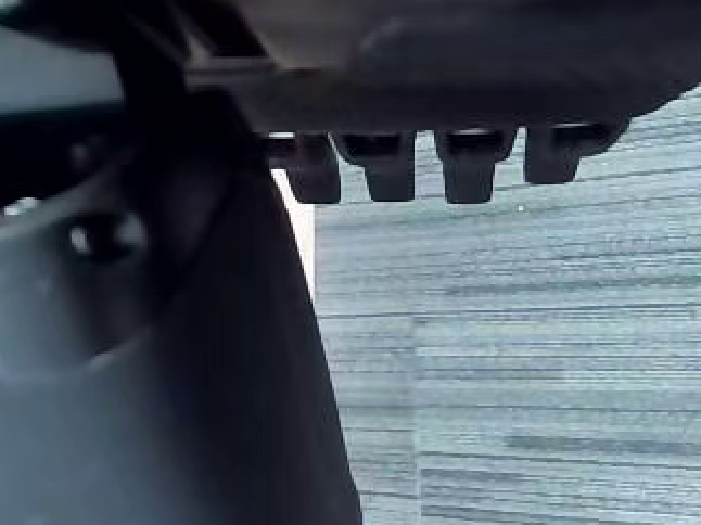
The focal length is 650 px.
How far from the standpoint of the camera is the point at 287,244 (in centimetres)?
7.2

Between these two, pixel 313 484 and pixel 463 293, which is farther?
pixel 463 293

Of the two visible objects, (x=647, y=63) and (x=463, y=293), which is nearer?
(x=647, y=63)

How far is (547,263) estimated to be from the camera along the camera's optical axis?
1.945ft

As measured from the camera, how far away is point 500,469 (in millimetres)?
594

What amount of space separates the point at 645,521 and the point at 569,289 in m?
0.209

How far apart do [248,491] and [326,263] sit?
24.87 inches

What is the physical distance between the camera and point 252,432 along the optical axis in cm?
6.2

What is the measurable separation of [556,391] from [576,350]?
0.136 ft

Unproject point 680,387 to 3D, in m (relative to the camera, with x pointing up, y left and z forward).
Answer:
(-0.107, -0.280, 0.534)

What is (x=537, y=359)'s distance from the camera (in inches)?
23.21

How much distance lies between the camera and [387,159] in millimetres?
104

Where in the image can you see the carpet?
(610,398)

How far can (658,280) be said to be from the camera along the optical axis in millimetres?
550

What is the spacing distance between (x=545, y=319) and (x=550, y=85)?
55.2 centimetres

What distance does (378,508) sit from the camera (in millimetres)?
642

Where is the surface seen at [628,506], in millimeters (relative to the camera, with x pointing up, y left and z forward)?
(-211, -239, 543)

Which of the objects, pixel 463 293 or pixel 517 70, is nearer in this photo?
pixel 517 70
